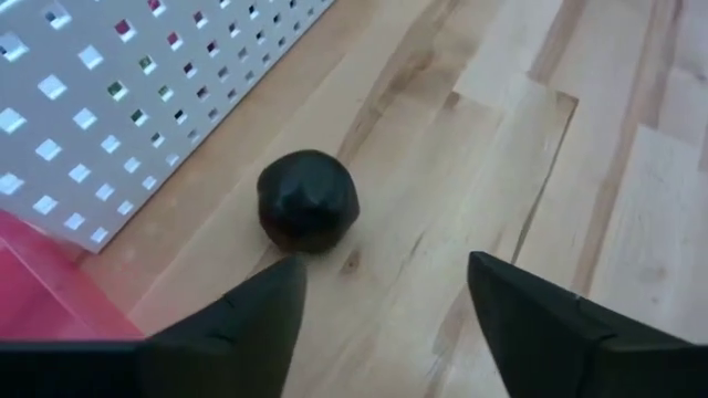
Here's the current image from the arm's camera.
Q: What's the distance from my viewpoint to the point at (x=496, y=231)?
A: 22.1 centimetres.
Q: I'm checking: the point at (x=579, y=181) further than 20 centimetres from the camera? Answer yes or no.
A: Yes.
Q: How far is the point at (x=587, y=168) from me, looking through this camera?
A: 24.3 centimetres.
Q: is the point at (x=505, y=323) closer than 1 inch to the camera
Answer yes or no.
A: No.
